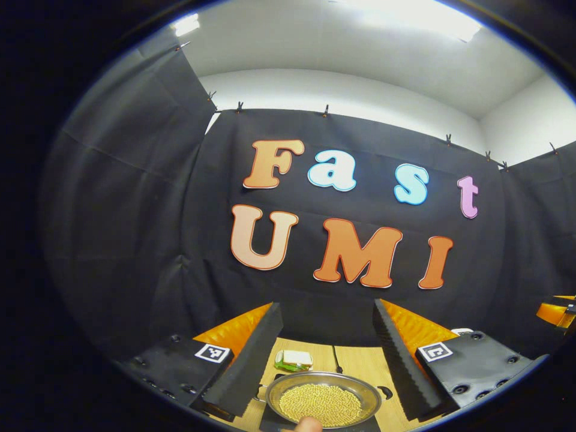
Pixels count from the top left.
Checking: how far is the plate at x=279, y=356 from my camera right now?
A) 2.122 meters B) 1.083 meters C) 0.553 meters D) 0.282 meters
C

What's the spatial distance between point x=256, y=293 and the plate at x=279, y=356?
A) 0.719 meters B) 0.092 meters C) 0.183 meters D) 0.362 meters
D

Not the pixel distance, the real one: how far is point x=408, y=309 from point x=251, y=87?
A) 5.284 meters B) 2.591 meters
B

